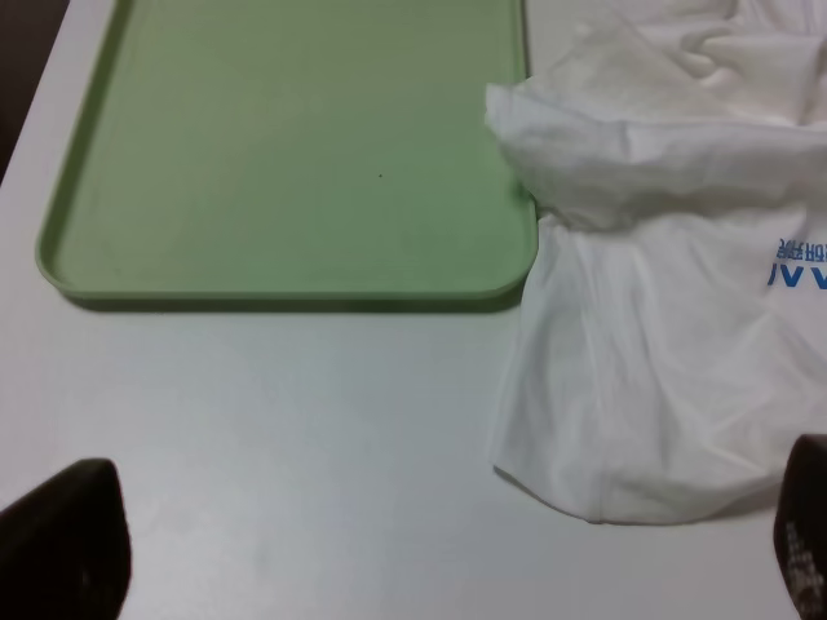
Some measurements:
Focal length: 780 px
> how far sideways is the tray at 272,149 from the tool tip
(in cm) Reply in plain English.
The TCP must translate sideways to align with the tray at 272,149, by 8.7 cm left.
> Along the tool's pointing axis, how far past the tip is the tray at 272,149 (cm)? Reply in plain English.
The forward offset of the tray at 272,149 from the gripper's fingertips along the gripper's axis is 35.3 cm.
